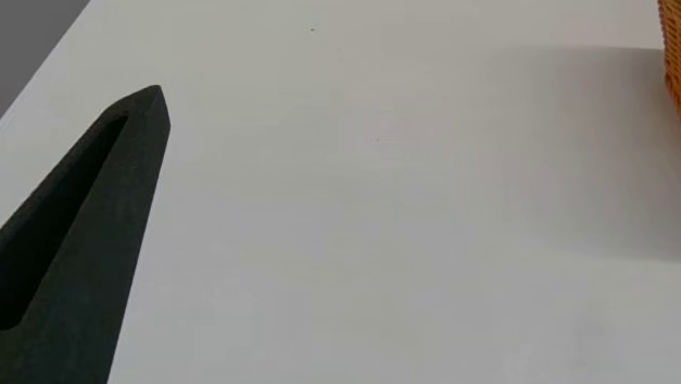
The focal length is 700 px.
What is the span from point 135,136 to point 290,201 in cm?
28.6

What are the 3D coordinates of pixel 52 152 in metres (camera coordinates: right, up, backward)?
(-0.164, 0.023, -0.413)

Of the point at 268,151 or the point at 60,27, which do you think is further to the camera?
the point at 60,27

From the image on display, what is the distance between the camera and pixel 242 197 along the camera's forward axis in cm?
39.2

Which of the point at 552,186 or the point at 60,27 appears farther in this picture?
the point at 60,27

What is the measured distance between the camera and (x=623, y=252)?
368mm

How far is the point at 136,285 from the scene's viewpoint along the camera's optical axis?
1.129ft

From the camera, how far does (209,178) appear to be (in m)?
0.403

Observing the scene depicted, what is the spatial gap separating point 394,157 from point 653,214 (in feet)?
0.499

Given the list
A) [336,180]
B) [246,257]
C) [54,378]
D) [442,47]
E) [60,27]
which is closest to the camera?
[54,378]

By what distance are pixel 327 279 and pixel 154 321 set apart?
0.083m

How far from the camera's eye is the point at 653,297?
1.141 ft

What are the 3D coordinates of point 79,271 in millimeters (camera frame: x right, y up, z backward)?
(-30, -9, -86)

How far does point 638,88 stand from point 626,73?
19 mm

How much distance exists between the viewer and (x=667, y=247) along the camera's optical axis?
0.371 meters

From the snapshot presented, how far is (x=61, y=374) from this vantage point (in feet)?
0.267

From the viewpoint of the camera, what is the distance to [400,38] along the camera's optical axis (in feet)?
1.688

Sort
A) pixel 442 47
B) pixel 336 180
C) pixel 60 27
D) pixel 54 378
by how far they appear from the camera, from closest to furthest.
pixel 54 378 → pixel 336 180 → pixel 442 47 → pixel 60 27

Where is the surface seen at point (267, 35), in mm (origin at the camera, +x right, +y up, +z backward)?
(-53, 115, -511)

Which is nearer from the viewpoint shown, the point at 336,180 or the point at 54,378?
the point at 54,378

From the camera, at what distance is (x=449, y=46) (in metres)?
0.509

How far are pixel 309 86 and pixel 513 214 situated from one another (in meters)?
0.165

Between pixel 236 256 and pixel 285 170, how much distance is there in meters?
0.068
